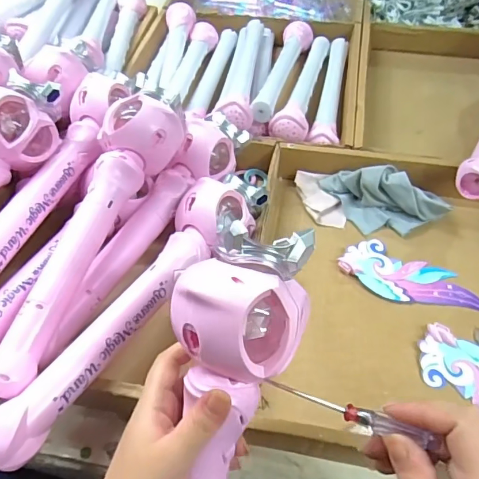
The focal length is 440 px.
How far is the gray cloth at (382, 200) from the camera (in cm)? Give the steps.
Endpoints: (303, 204), (449, 205)
True size ≈ 19.2 cm
Size in pixels = √((449 − 303)² + (205 − 204)²) = 146 px
Distance from the camera = focal length × true size ÷ size in pixels = 440 × 19.2 ÷ 146 = 57.9 cm
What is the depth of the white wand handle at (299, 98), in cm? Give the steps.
Endpoints: (316, 37), (290, 141)
True size ≈ 17.2 cm
Size in pixels = √((316 − 290)² + (141 − 37)²) = 107 px
Distance from the camera = focal length × true size ÷ size in pixels = 440 × 17.2 ÷ 107 = 70.7 cm
